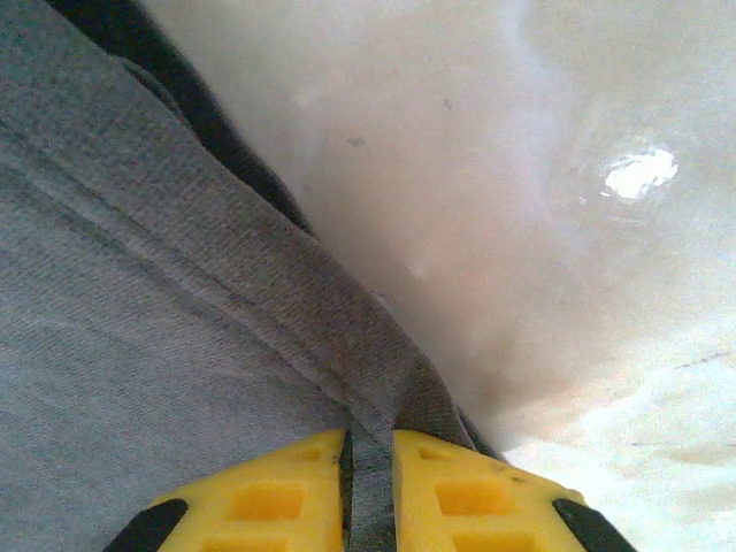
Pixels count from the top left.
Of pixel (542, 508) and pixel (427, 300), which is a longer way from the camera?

Pixel (427, 300).

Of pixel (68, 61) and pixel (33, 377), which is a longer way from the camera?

Pixel (33, 377).

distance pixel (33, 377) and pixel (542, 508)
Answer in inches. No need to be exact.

4 in.

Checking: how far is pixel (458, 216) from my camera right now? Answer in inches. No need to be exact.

3 in.

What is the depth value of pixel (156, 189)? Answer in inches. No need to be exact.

3 in.

